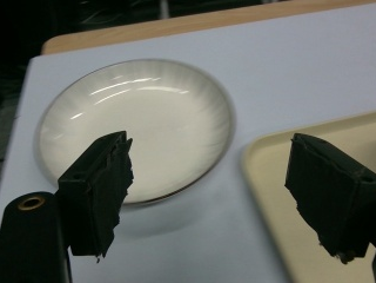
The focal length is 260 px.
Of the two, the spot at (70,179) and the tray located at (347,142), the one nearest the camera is the spot at (70,179).
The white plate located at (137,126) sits 0.26 m from the camera.
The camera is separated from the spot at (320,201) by 0.08 m.
